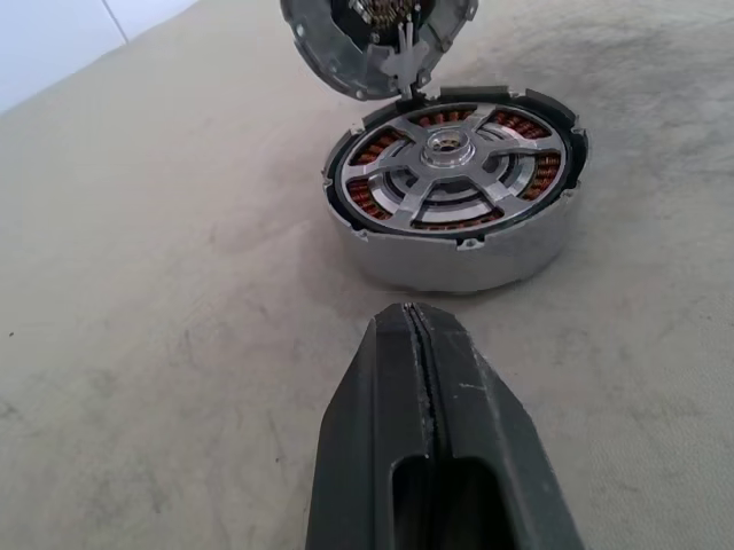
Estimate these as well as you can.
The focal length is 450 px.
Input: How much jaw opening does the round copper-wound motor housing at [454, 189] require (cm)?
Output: The round copper-wound motor housing at [454, 189]: about 8.4 centimetres.
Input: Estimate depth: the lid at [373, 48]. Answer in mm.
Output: Approximately 161 millimetres.
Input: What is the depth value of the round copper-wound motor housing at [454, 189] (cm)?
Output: Roughly 14.6 centimetres.
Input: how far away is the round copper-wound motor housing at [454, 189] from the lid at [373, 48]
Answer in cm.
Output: Looks like 6.2 centimetres.
